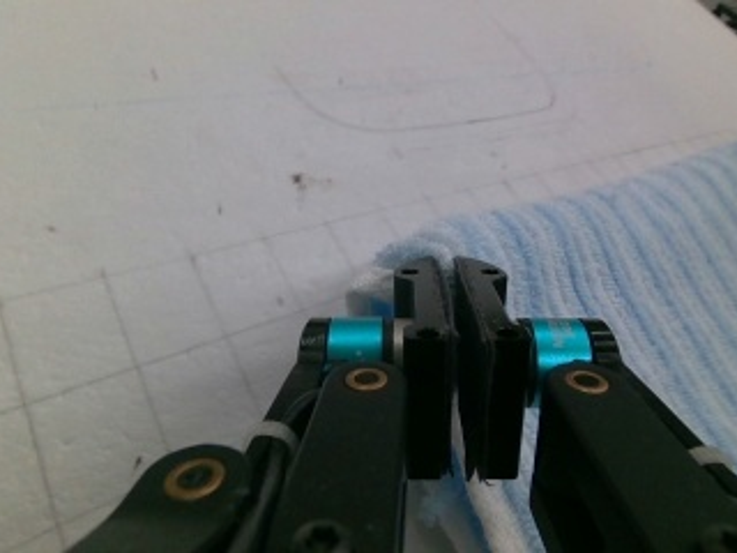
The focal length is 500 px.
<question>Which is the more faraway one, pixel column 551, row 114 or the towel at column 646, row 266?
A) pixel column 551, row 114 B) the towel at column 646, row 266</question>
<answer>A)</answer>
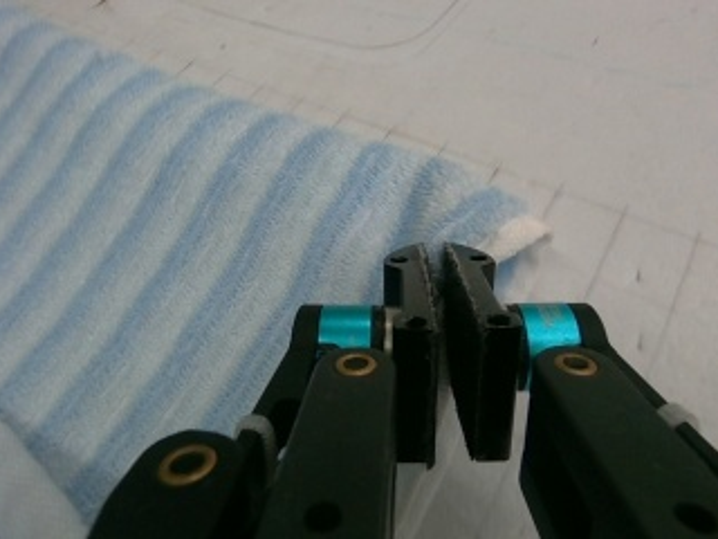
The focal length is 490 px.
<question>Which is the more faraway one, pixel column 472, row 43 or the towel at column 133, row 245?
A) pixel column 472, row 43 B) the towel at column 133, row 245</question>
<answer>A)</answer>
